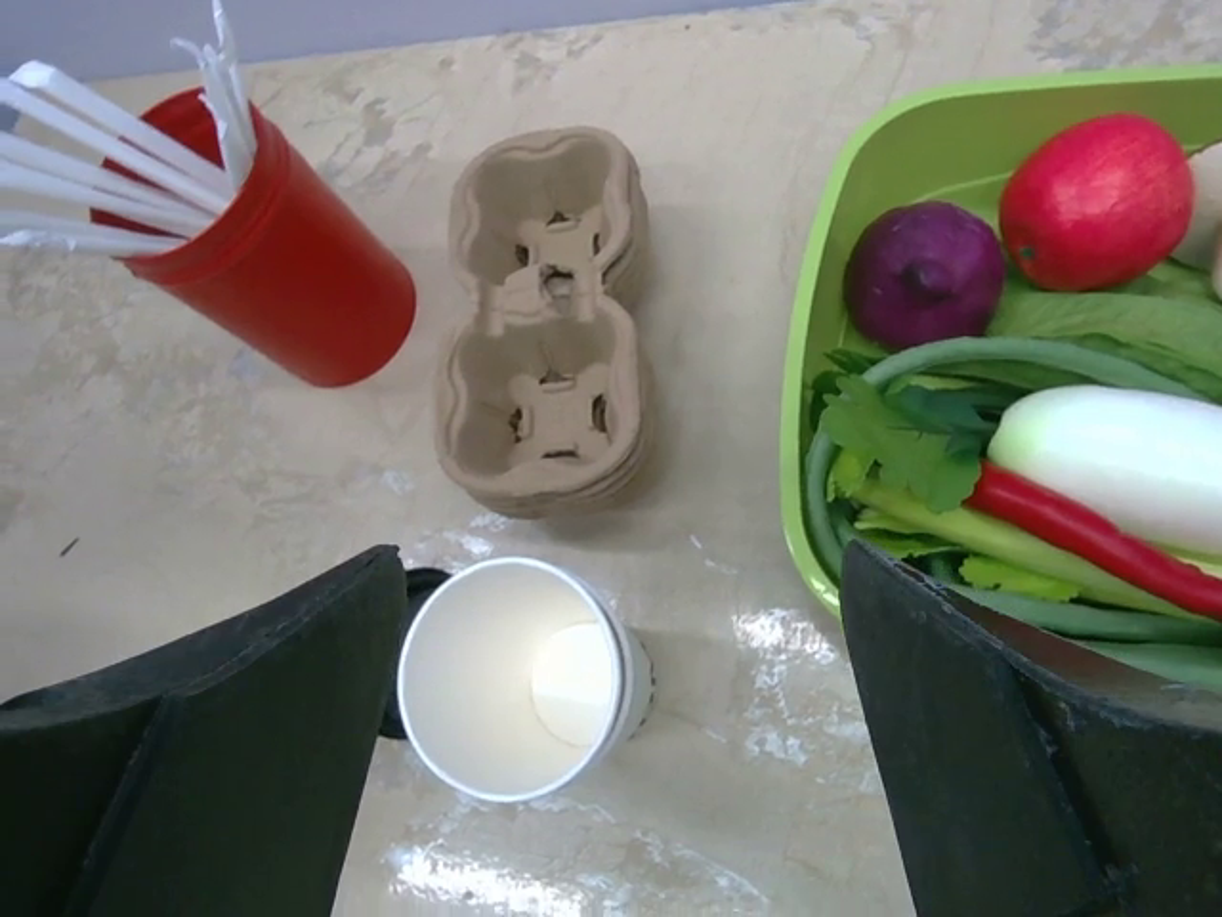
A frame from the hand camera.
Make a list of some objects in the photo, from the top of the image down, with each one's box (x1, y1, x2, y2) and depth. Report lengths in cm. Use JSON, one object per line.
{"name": "white plastic straw", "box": [212, 0, 258, 157], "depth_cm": 33.3}
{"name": "white plastic straw", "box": [172, 38, 246, 193], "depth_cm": 32.6}
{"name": "white plastic straw", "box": [204, 46, 254, 187], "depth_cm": 33.6}
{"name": "white plastic straw", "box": [10, 61, 227, 195], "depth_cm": 36.3}
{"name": "green plastic basket", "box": [781, 65, 1222, 617], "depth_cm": 37.9}
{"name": "white plastic straw", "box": [0, 78, 231, 214], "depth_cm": 37.2}
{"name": "red cup", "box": [122, 90, 416, 388], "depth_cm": 40.3}
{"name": "red tomato", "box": [999, 113, 1193, 292], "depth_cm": 32.8}
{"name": "white plastic straw", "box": [0, 134, 212, 218], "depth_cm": 38.8}
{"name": "white plastic straw", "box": [0, 164, 208, 237], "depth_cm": 36.5}
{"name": "purple onion", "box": [844, 201, 1006, 350], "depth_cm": 35.3}
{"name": "white plastic straw", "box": [0, 210, 183, 258], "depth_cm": 33.6}
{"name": "green bean", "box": [806, 338, 1201, 586], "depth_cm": 31.0}
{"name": "white radish", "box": [987, 386, 1222, 556], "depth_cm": 28.5}
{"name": "red chili pepper", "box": [966, 462, 1222, 621], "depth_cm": 29.1}
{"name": "green celery", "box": [852, 480, 1193, 617], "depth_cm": 31.5}
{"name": "white cup", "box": [397, 558, 653, 802], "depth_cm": 38.3}
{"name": "green bean", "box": [951, 585, 1222, 646], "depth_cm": 30.6}

